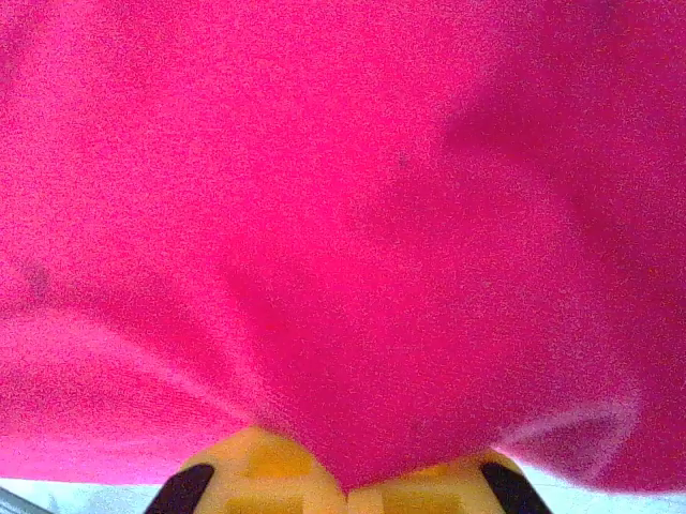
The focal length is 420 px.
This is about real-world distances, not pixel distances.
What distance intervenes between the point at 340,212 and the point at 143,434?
0.284ft

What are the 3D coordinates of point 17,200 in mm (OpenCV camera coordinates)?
(-93, -17, 121)

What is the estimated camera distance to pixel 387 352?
0.083 metres

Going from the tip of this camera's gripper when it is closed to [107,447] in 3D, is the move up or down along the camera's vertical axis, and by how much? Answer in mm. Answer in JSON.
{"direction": "down", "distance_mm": 22}

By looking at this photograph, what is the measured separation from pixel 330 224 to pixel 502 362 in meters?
0.044

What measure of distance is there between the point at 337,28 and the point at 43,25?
8.1cm

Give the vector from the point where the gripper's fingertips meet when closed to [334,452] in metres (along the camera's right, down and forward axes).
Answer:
(-0.002, -0.004, -0.026)

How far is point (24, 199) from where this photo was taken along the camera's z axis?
120 mm

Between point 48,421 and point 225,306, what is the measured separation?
0.261 ft

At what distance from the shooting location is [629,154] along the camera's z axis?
7.5cm

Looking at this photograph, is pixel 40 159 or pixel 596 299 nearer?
pixel 596 299

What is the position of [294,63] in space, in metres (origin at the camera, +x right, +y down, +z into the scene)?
(-0.009, -0.042, 0.090)

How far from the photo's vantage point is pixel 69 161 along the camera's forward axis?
0.376 feet

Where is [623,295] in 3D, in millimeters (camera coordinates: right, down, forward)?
(56, 7, 82)

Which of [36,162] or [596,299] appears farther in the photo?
[36,162]

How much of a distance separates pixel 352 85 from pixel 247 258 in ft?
0.147

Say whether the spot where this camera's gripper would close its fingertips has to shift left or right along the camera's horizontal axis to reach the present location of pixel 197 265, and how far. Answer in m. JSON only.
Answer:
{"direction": "left", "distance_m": 0.036}

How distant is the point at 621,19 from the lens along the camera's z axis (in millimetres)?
69

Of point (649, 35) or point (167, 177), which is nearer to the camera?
point (649, 35)

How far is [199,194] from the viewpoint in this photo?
10.3 cm

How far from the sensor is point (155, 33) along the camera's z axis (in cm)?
10.0

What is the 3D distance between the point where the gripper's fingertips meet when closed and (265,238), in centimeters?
4.4

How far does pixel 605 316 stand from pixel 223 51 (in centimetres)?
9.9

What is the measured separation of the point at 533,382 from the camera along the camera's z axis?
0.261ft

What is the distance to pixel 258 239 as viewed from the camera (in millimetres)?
98
